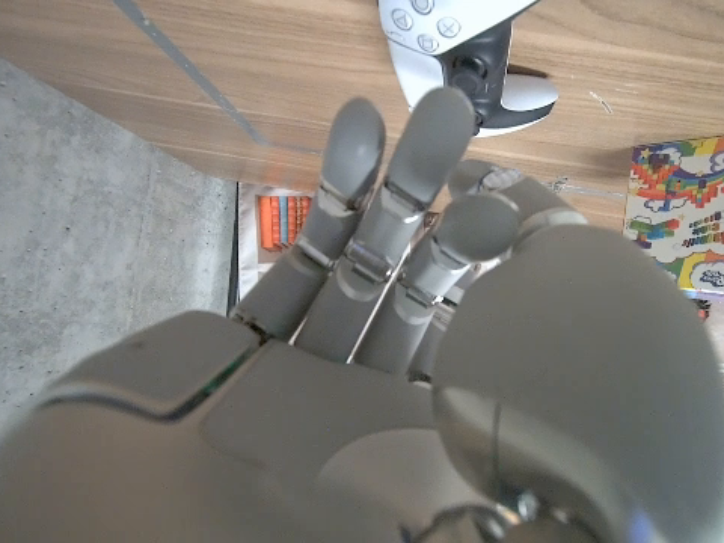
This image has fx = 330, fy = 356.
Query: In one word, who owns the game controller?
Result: Unknown
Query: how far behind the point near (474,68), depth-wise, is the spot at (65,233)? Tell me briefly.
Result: About 33.2 cm further away.
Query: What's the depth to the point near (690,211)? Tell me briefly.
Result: I'd estimate 25.9 cm.
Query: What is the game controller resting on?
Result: The game controller is on a wooden surface.
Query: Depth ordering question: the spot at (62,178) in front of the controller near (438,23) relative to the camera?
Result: no
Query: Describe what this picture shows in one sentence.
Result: A grey robotic hand reaches over a wooden surface that has a white and black game controller and a colourful rainbow-patterned box on it, with a grey floor to the left.
